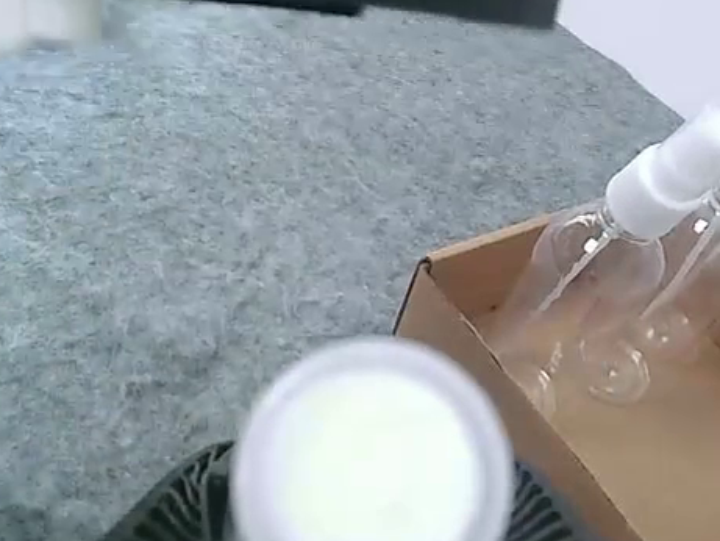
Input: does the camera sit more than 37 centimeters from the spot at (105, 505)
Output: No.
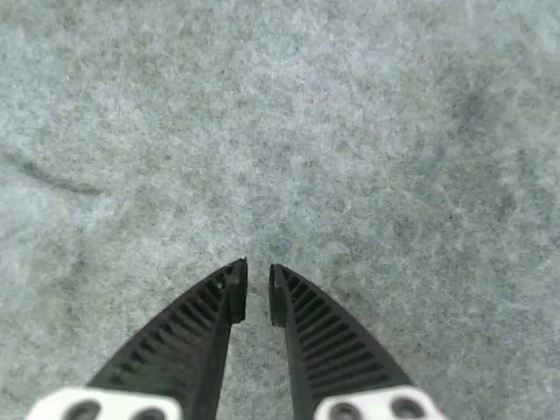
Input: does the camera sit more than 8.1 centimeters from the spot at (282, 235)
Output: Yes.
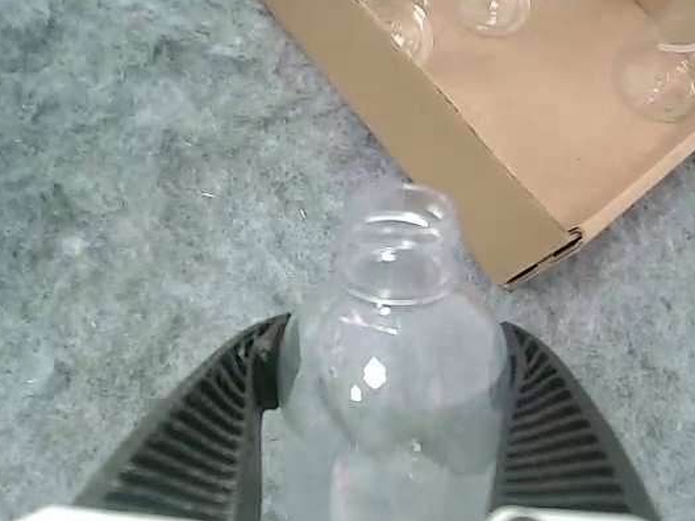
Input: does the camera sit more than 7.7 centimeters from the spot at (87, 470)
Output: Yes.
